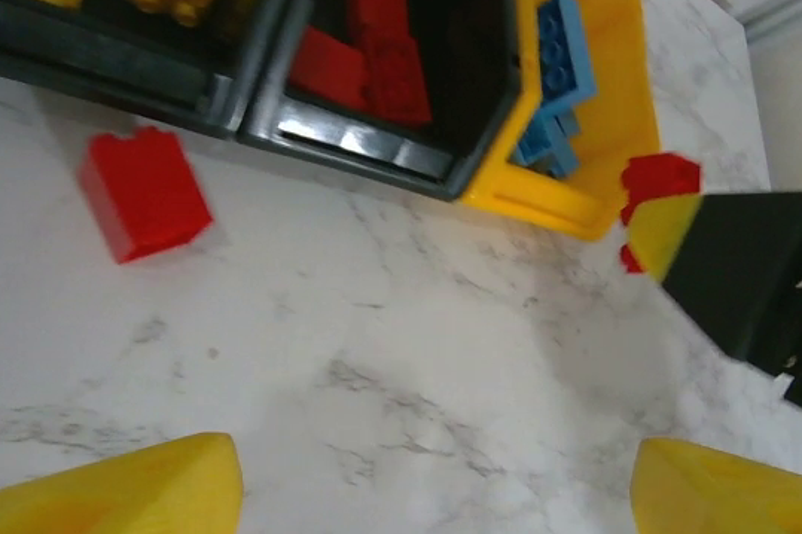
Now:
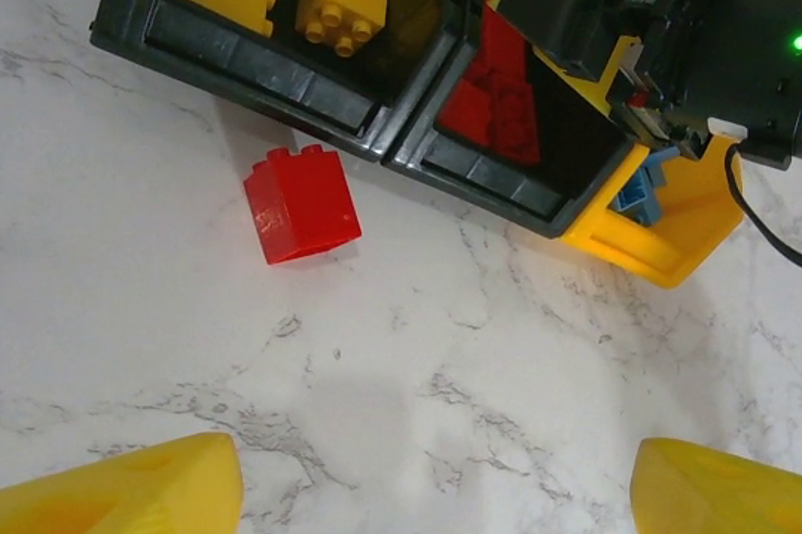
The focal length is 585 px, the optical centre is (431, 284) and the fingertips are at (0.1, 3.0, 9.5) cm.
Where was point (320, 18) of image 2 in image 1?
out of view
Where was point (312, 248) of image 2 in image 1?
[152, 241]
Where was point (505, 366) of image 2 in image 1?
[415, 344]
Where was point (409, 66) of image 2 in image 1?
[244, 26]
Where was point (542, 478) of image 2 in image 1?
[469, 456]
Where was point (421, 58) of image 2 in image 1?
[254, 16]
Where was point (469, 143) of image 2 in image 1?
[337, 107]
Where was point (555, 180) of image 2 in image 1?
[444, 139]
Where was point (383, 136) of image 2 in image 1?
[229, 108]
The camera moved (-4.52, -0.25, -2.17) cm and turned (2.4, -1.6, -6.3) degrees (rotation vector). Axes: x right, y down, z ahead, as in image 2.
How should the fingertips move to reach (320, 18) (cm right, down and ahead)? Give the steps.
In image 1: out of view, so can't triangulate
Depth ~ 26.4 cm
Right of the camera = (x - centre x) * depth / focal length = (320 - 431) * 26.4 / 585 = -5.0 cm
Down from the camera = (y - centre y) * depth / focal length = (18 - 284) * 26.4 / 585 = -12.0 cm
Offset = (right, down, depth) - fingertips = (-5.0, -12.0, 26.4) - (0.1, 3.0, 9.5) = (-5.1, -15.0, 16.9) cm
Between the fingers? no
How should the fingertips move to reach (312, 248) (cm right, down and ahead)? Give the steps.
In image 1: (152, 241)
Lens distortion: small
With the camera's turn undone = (152, 241) rotated by (-2.4, 1.6, 6.3) degrees = (178, 237)
Disparity in x = 178 - 312 = -134 px
Pixels from centre = 178 - 431 = -253 px
Depth = (focal length * move right - pixels from centre * move ahead) / disparity = (585 * (-4.52) - (-253) * (-2.17)) / (-134) = (-2644.2 - 549.01) / (-134) = -3193.21 / (-134) = 23.8 cm
Right of the camera = (x - centre x) * depth / focal length = (312 - 431) * 23.8 / 585 = -4.8 cm
Down from the camera = (y - centre y) * depth / focal length = (248 - 284) * 23.8 / 585 = -1.5 cm
Offset = (right, down, depth) - fingertips = (-4.8, -1.5, 23.8) - (0.1, 3.0, 9.5) = (-4.9, -4.5, 14.3) cm
Between the fingers? no
